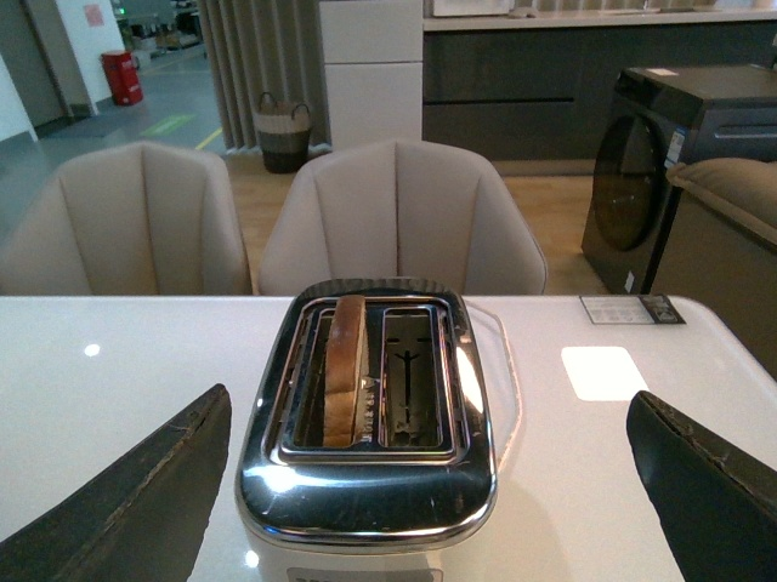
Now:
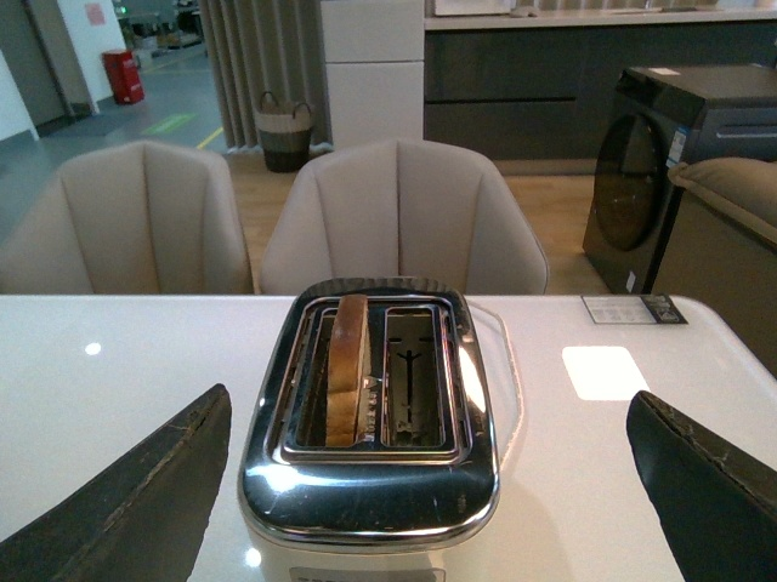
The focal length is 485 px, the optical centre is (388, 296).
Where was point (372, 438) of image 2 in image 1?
[369, 438]
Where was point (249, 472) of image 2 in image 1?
[247, 472]
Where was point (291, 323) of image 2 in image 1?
[289, 323]
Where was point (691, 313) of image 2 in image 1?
[689, 313]
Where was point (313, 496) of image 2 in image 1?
[311, 497]
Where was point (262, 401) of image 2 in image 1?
[260, 402]
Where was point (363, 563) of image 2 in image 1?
[361, 563]
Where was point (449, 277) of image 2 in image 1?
[448, 277]
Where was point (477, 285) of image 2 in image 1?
[476, 286]
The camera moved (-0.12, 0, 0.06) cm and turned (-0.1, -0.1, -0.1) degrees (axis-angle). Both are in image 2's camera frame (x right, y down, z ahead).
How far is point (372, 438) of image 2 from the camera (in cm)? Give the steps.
In image 1: (369, 438)
Lens distortion: small
Corrected for the turn = (369, 438) rotated by (0.1, 0.1, 0.1) degrees = (370, 437)
Shift in x = 370 - 372 = -2 px, too small to triangulate
Depth by eye ≈ 29.2 cm
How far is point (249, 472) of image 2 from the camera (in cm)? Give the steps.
In image 1: (247, 472)
Lens distortion: small
Corrected for the turn = (247, 472) rotated by (0.1, 0.1, 0.1) degrees = (248, 471)
Shift in x = 248 - 249 = -1 px, too small to triangulate
Depth by eye ≈ 27.6 cm
